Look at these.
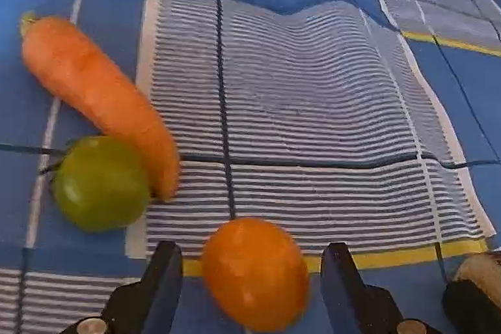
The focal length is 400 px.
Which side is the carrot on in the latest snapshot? Left.
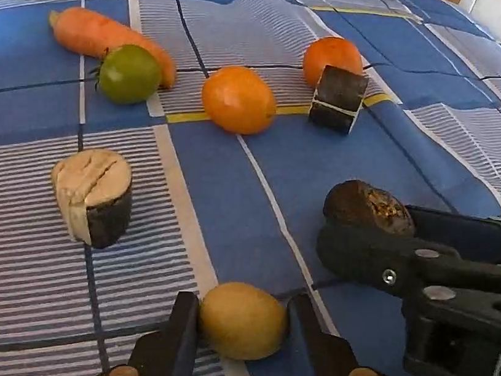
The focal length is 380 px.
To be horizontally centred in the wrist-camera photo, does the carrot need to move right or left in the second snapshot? Right.
